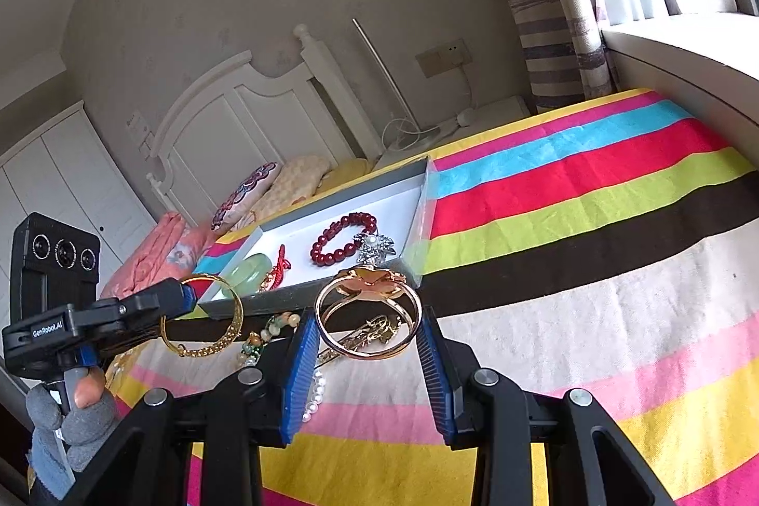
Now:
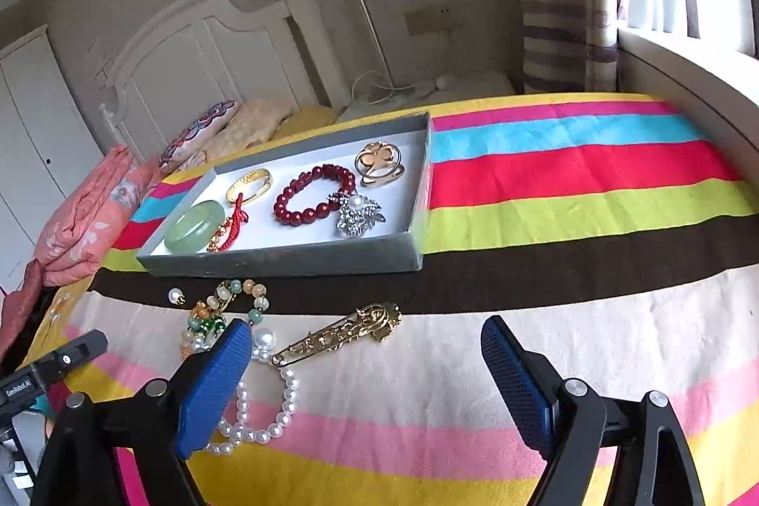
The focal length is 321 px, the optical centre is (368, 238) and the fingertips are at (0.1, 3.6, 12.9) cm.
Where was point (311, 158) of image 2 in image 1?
[342, 209]
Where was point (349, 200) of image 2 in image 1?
[366, 239]
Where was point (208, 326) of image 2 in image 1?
[258, 351]
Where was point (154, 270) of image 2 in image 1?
[215, 314]
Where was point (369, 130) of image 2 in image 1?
[387, 177]
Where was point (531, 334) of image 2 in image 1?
[503, 326]
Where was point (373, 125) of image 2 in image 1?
[389, 173]
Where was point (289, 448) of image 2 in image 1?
[314, 429]
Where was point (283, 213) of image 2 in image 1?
[318, 256]
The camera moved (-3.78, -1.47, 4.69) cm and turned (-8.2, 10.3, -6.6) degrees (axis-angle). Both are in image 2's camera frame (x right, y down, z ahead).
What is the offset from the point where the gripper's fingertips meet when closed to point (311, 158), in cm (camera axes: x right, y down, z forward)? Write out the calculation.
Same point in image 1: (342, 209)
Lens distortion: too large to triangulate
Depth ~ 33.7 cm
Right of the camera ~ -6.2 cm
Down from the camera ~ -8.7 cm
Offset = (right, down, depth) - fingertips = (-6.2, -8.7, 33.7) - (0.1, 3.6, 12.9) = (-6.3, -12.3, 20.8) cm
Between the fingers? no
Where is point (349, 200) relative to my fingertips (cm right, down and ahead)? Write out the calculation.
Same point in image 1: (366, 239)
Lens distortion: small
Without the rotation = (366, 239) rotated by (8.2, -10.3, 6.6) degrees = (310, 189)
Shift in x = 310 - 349 = -39 px
Pixels from centre = 310 - 368 = -58 px
Depth = (focal length * move right - pixels from centre * move ahead) / shift = (321 * (-3.78) - (-58) * 4.69) / (-39) = (-1213.38 - (-272.02)) / (-39) = -941.36 / (-39) = 24.1 cm
Right of the camera = (x - centre x) * depth / focal length = (349 - 368) * 24.1 / 321 = -1.4 cm
Down from the camera = (y - centre y) * depth / focal length = (200 - 238) * 24.1 / 321 = -2.9 cm
Offset = (right, down, depth) - fingertips = (-1.4, -2.9, 24.1) - (0.1, 3.6, 12.9) = (-1.5, -6.5, 11.2) cm
Between the fingers? no
